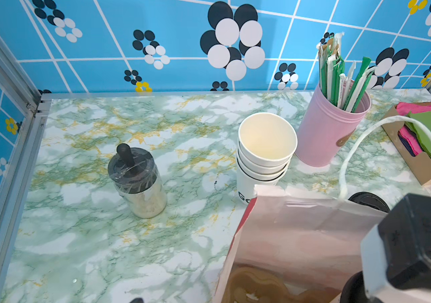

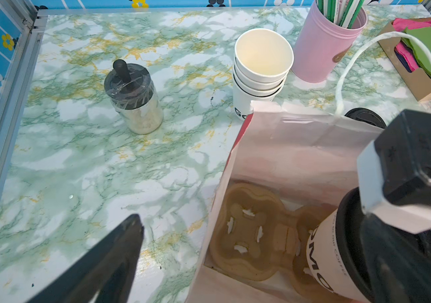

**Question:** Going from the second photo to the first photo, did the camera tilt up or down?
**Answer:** Up

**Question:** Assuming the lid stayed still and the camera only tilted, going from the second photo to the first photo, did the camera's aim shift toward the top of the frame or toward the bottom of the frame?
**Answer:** Toward the top of the frame

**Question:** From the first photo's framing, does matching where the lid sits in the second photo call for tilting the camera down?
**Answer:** Yes

